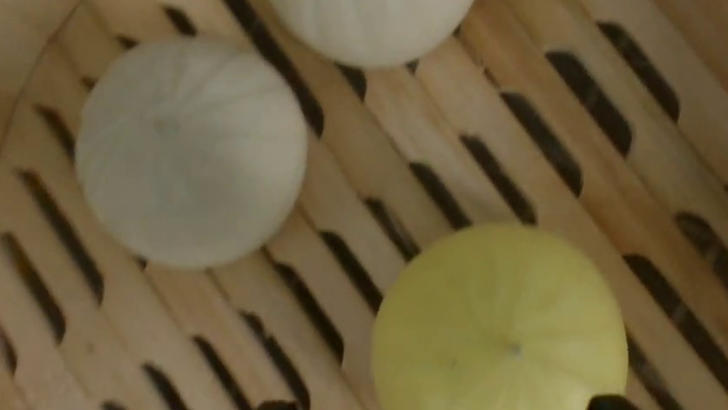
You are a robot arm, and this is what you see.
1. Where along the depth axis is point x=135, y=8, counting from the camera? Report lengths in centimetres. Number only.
21
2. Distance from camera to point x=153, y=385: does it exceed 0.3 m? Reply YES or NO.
NO
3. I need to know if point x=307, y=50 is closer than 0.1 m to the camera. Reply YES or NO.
NO
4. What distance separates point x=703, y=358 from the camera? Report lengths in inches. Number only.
7
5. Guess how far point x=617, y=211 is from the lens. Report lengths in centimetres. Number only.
19
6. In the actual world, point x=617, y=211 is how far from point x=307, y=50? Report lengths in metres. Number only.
0.09
